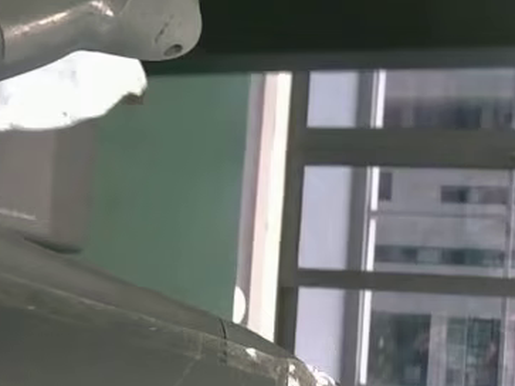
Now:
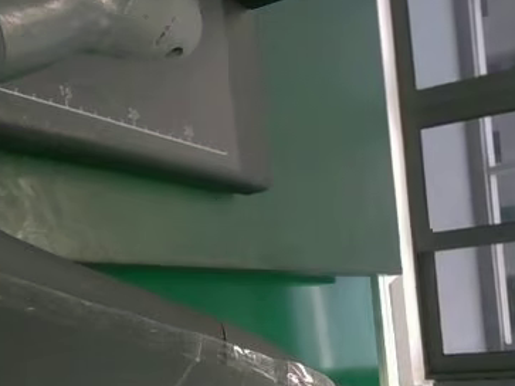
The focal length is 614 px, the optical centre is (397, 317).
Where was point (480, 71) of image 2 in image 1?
[375, 120]
